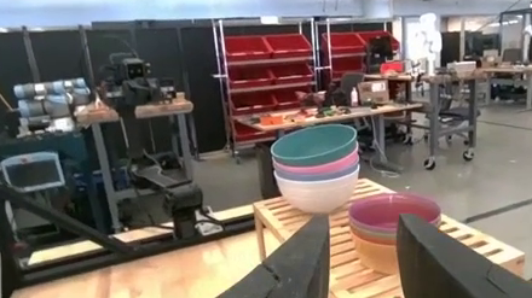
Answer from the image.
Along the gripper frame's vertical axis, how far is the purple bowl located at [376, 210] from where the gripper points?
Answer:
Down 0.195 m
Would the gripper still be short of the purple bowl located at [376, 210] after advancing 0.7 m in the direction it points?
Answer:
No
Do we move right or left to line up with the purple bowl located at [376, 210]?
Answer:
right
